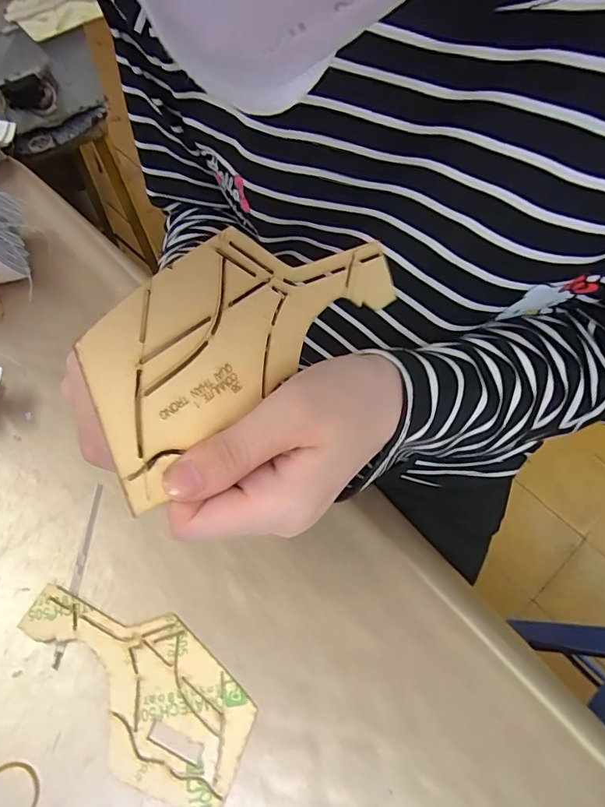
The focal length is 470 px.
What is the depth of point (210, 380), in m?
0.19
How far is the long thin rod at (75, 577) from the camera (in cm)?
33.9
